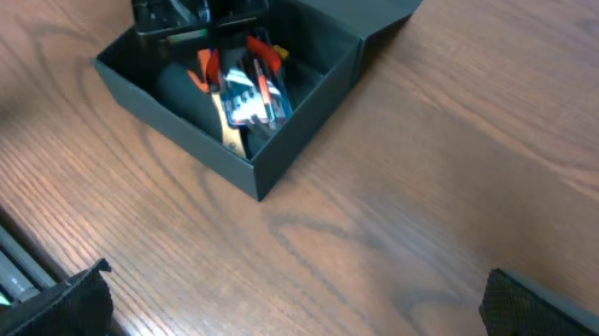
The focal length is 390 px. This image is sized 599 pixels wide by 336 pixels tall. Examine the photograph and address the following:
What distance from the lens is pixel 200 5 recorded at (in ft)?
0.92

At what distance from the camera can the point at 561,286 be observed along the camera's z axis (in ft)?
1.20

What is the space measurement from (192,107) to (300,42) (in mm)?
144

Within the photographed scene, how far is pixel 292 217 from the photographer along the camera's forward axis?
15.16 inches

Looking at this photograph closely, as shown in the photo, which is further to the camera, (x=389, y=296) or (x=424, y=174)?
(x=424, y=174)

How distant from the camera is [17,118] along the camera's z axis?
424 millimetres

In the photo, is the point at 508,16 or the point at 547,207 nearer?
the point at 547,207

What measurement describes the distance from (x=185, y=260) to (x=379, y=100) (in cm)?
27.4

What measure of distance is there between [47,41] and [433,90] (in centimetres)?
48.0

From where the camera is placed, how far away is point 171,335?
332mm

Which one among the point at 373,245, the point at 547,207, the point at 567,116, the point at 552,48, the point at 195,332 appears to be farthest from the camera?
the point at 552,48

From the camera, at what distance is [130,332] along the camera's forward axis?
13.07 inches

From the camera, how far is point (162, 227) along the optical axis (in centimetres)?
37.5

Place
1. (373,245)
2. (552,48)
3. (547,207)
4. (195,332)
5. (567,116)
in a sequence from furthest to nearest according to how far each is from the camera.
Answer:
1. (552,48)
2. (567,116)
3. (547,207)
4. (373,245)
5. (195,332)

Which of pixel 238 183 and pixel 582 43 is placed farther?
pixel 582 43

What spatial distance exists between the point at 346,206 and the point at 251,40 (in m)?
0.20

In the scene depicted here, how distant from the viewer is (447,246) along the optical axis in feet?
1.24

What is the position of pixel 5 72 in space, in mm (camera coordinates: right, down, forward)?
(-350, -113, 452)

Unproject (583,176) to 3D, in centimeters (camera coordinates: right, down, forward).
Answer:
(30.4, 0.9, 41.9)

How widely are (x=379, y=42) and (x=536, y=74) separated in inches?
7.81

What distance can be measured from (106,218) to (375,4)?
40.3 centimetres

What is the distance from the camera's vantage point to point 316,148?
422mm

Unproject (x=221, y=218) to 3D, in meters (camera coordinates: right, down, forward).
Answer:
(-0.076, 0.049, 0.381)
